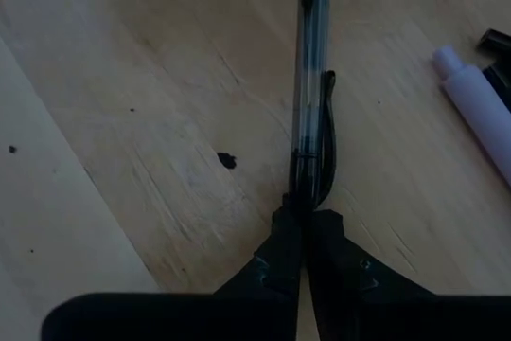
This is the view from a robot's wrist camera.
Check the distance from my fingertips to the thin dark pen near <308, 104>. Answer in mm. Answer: 41 millimeters
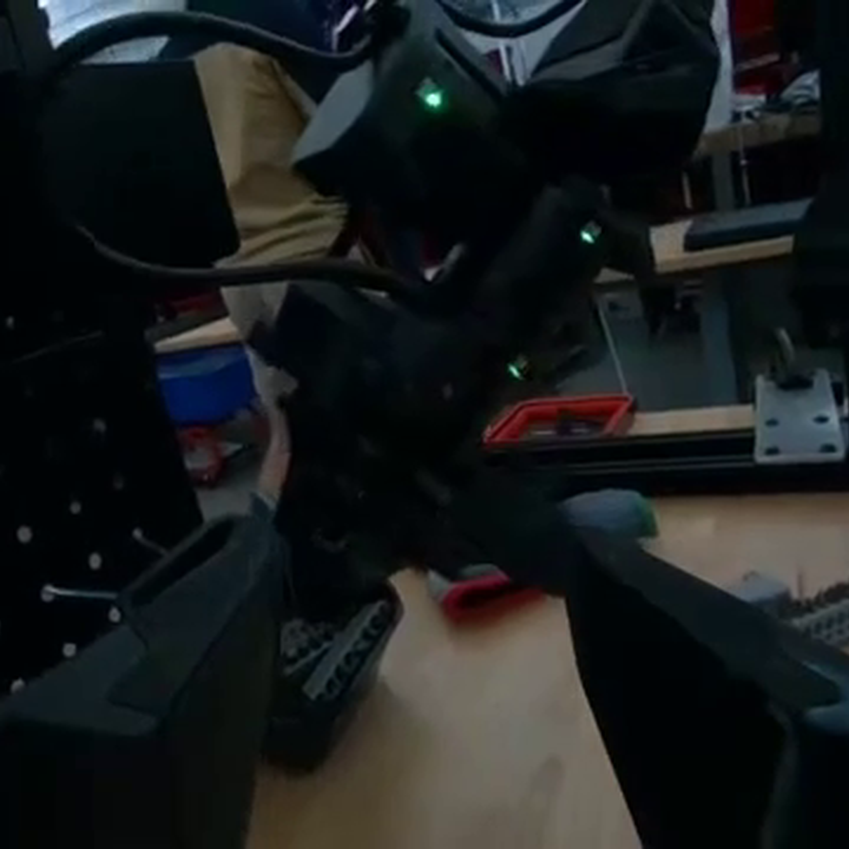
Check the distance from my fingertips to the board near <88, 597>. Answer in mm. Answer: 320 millimeters
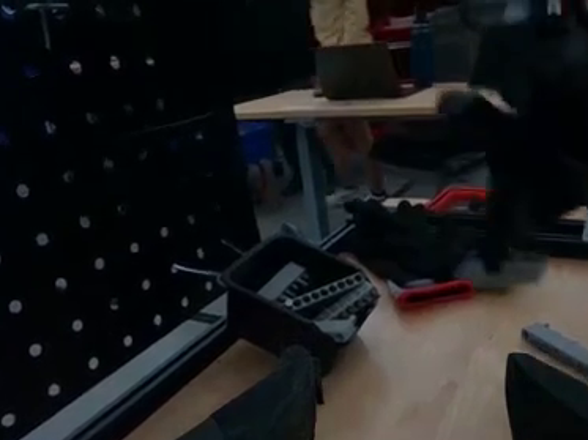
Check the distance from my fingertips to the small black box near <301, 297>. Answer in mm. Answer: 320 millimeters
